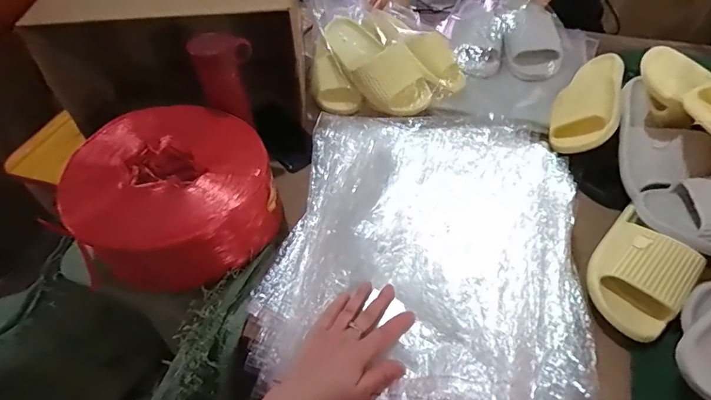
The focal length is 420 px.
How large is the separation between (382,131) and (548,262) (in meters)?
0.30

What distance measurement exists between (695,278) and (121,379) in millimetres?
1204

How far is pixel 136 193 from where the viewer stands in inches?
22.45

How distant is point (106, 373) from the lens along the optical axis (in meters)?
1.02

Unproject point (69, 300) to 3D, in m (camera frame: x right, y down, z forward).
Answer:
(-0.547, 0.193, 0.802)

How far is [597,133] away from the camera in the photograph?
67.0cm

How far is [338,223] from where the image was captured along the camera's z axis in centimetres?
58.3

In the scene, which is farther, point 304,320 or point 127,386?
point 127,386

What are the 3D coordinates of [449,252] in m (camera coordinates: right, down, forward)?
(0.123, 0.069, 0.552)

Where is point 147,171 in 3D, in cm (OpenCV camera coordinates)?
(-30.2, -4.1, 60.8)

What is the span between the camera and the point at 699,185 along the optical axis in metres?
0.56

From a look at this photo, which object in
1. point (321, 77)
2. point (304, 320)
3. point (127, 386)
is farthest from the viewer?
point (127, 386)

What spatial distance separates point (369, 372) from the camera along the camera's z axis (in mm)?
481

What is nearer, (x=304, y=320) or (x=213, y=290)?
(x=304, y=320)

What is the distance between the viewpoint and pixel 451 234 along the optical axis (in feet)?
1.85

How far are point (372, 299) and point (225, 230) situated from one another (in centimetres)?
21.0

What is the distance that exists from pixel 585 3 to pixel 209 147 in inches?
48.63

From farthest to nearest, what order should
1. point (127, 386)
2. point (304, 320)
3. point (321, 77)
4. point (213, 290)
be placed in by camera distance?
point (127, 386) > point (321, 77) > point (213, 290) > point (304, 320)

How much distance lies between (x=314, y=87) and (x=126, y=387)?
0.91 metres

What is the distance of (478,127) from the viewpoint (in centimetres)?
62.0

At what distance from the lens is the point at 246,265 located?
0.60 m

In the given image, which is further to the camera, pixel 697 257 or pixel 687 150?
pixel 687 150

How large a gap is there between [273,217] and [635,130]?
1.869ft
